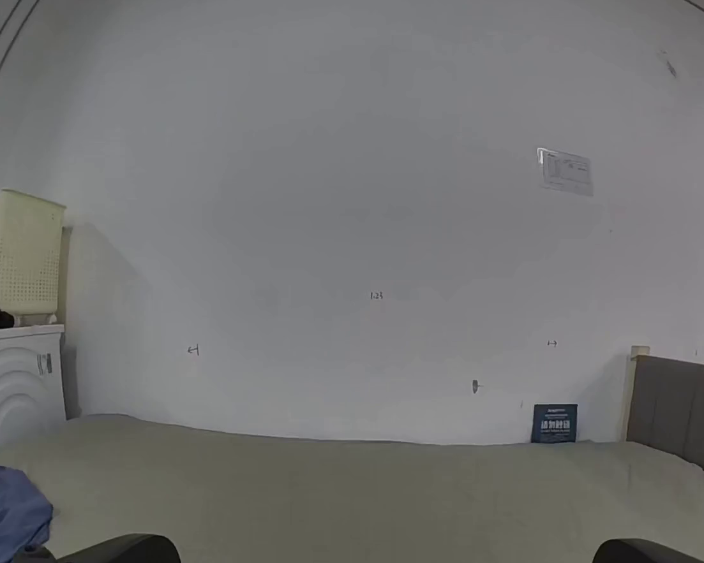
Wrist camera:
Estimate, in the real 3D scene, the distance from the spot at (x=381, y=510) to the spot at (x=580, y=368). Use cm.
89.5

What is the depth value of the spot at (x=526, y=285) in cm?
112.1

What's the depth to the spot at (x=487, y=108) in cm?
120.8

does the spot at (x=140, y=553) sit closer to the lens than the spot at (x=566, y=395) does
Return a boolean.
True

